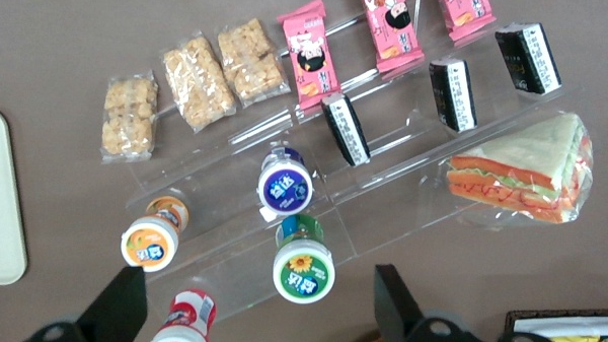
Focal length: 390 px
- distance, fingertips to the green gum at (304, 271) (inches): 8
